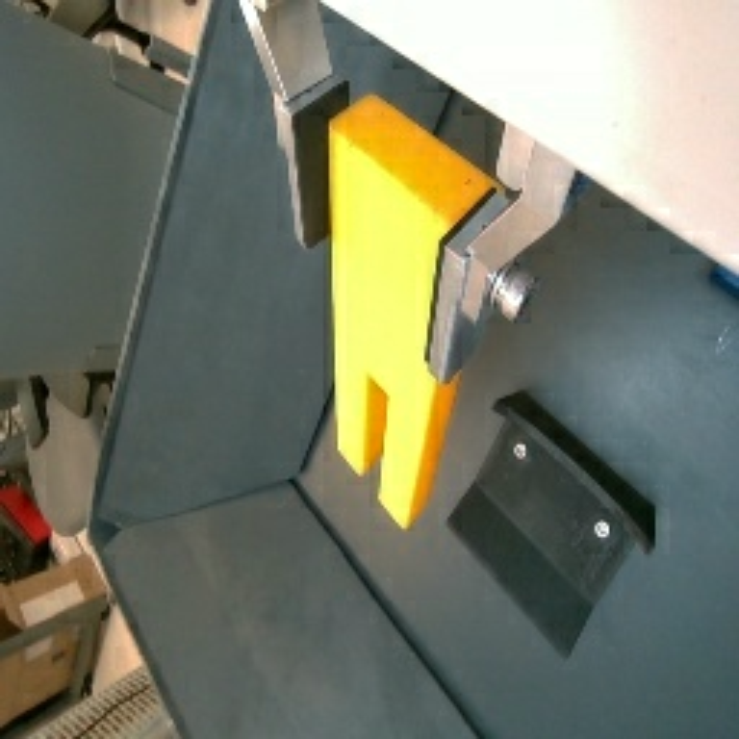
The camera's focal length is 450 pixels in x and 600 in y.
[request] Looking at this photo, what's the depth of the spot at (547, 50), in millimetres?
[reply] Looks like 68 mm.
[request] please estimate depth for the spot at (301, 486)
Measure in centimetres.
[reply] 53.7 cm, roughly.
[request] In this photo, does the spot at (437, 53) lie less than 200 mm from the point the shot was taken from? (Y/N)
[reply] Y
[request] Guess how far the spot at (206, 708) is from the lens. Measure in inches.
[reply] Depth: 17.5 in.
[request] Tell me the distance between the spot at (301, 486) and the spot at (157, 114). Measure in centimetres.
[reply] Close to 65.2 cm.
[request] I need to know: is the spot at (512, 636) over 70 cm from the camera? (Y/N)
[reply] N
